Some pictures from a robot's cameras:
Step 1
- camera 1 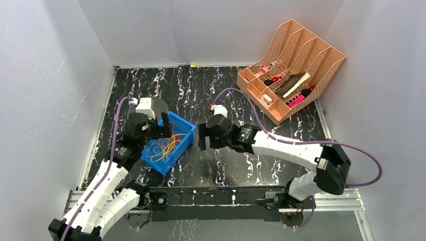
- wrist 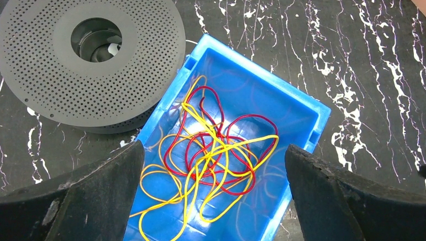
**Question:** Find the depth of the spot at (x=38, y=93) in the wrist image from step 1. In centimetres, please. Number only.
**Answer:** 24.7

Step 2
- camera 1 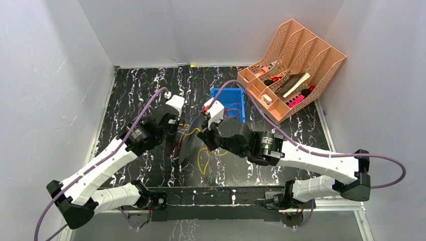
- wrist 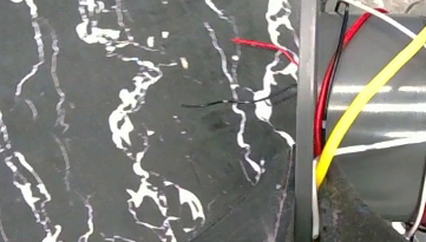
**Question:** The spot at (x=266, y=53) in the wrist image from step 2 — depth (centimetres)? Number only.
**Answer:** 35.1

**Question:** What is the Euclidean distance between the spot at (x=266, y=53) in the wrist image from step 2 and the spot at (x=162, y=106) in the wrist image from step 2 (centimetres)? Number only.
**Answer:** 8.4

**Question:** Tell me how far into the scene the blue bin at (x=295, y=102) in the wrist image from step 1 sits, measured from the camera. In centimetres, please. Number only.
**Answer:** 24.4

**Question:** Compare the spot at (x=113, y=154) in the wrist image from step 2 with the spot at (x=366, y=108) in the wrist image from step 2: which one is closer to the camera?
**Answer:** spot at (x=366, y=108) in the wrist image from step 2

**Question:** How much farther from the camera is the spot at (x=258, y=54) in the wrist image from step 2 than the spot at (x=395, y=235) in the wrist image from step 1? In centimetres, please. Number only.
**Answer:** 29.6

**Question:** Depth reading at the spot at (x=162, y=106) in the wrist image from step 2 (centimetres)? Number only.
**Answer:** 37.8

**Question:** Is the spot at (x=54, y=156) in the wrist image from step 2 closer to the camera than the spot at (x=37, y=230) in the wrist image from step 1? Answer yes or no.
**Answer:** no

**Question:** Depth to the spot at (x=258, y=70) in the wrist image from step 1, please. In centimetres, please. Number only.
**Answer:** 23.9

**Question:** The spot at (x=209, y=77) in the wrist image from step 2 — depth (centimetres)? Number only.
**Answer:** 36.5

